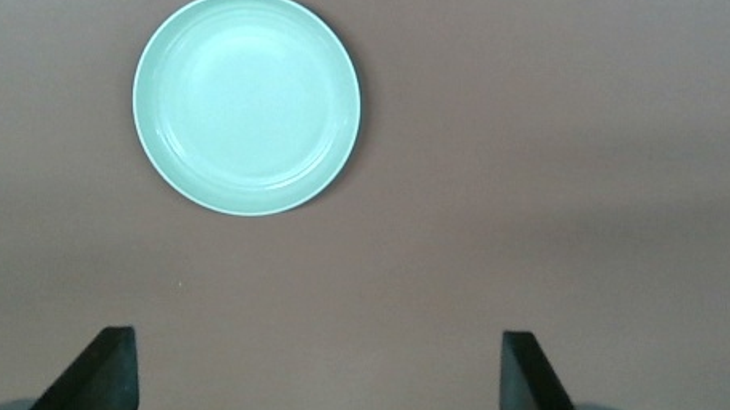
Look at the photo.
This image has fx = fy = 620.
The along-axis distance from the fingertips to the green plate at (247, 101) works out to 0.403 m.
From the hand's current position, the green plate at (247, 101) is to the left.
